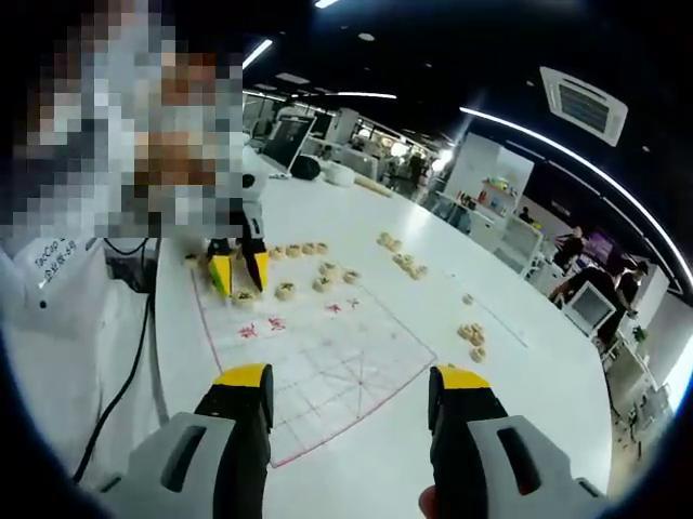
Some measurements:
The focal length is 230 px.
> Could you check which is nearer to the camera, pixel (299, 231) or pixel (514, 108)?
The closer one is pixel (299, 231).
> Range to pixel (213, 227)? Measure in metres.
Pixel (213, 227) sits about 0.242 m away.
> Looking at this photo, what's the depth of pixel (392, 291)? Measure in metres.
The camera is 0.396 m from pixel (392, 291).
